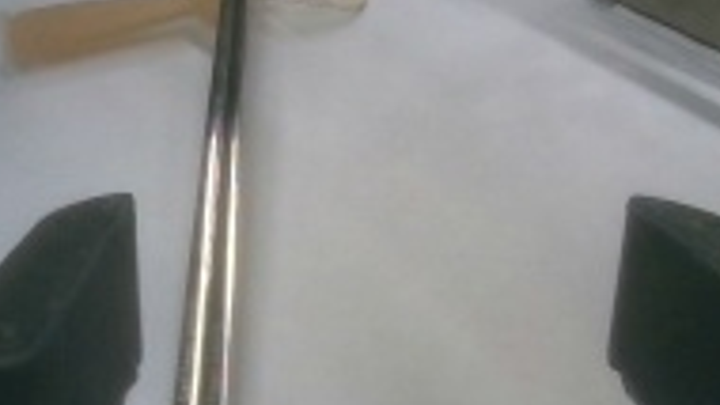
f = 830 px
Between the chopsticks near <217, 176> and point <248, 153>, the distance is 1.4 centimeters.
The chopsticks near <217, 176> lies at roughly 23.9 centimeters from the camera.
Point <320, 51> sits 27.5 centimeters from the camera.
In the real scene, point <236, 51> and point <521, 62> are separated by 9.0 centimeters, point to point.
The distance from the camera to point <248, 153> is 24.7 centimeters.
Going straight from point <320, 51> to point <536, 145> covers 8.1 centimeters.
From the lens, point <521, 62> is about 26.1 centimeters away.
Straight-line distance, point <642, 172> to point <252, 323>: 11.2 centimeters.
